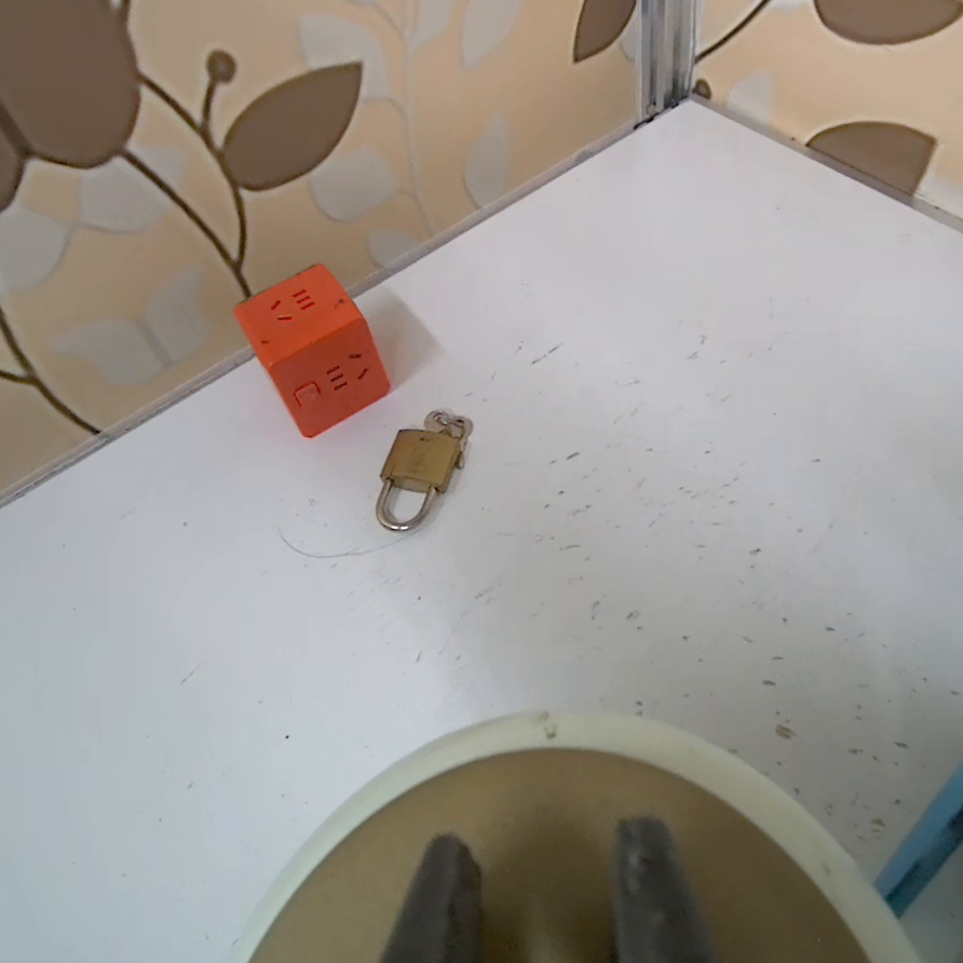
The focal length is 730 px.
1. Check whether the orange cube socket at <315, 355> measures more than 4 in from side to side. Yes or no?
no
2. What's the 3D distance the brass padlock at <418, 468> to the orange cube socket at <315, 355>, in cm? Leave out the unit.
8.4
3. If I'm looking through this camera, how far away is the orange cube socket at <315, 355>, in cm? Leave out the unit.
40.8
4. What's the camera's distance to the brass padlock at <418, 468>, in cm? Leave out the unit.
39.9
